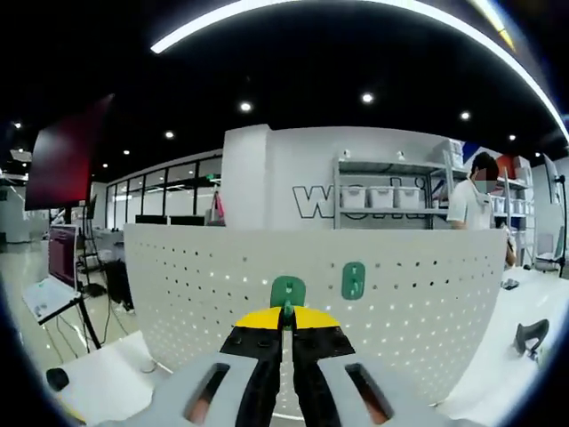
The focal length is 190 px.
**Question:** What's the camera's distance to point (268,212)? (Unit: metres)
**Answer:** 2.655 metres

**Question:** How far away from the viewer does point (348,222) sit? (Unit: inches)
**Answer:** 95.3 inches

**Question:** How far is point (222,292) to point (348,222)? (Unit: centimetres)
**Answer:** 237.0 centimetres

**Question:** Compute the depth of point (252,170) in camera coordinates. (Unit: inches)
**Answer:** 100.6 inches

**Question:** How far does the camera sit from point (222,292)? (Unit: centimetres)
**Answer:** 22.9 centimetres

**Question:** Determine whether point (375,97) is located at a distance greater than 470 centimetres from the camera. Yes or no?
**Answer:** No

